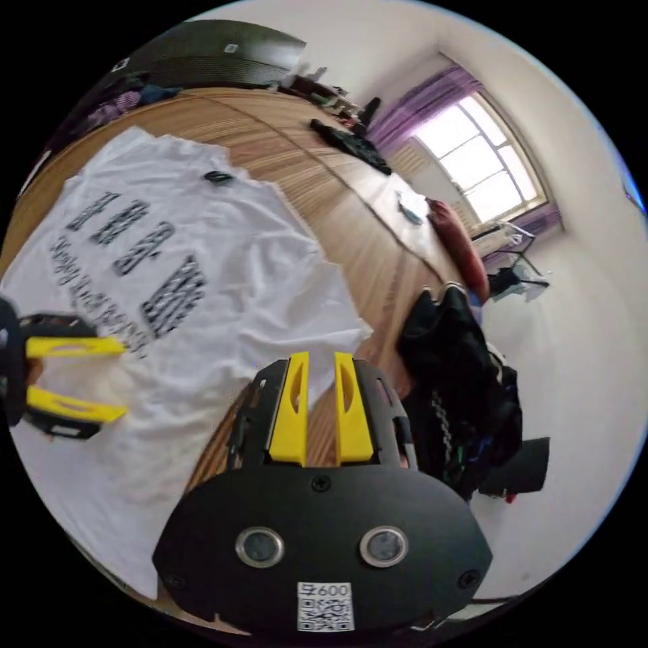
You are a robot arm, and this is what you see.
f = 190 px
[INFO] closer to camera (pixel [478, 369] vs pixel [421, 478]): Pixel [421, 478]
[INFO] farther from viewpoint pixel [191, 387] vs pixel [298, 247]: Pixel [298, 247]
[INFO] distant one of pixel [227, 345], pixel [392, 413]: Pixel [227, 345]
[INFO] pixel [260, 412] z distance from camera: 7.3 centimetres
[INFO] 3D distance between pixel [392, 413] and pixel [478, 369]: 43.6 centimetres
